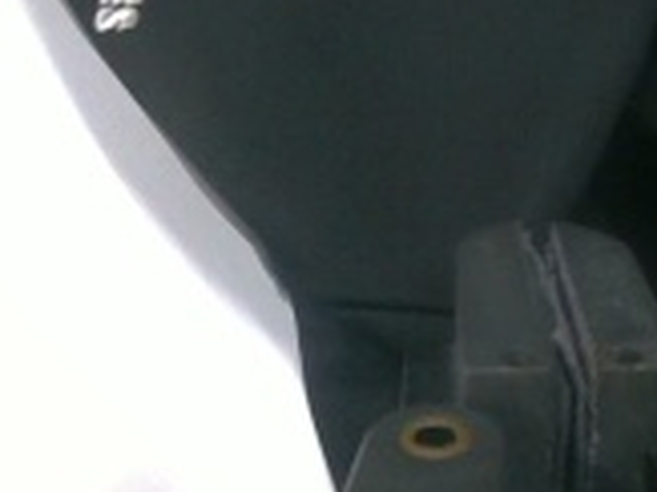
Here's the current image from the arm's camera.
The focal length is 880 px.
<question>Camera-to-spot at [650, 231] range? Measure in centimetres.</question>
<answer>Roughly 14.5 cm.</answer>
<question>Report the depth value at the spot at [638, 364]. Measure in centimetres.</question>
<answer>Roughly 7.3 cm.</answer>
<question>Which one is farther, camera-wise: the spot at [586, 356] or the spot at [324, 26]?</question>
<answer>The spot at [324, 26].</answer>
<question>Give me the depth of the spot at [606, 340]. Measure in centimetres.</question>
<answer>Roughly 7.7 cm.</answer>
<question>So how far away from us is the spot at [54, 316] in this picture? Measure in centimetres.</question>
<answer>Roughly 15.6 cm.</answer>
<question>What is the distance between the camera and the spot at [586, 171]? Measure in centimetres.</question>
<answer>Roughly 12.8 cm.</answer>
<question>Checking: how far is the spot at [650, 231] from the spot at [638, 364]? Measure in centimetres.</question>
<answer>Roughly 7.8 cm.</answer>
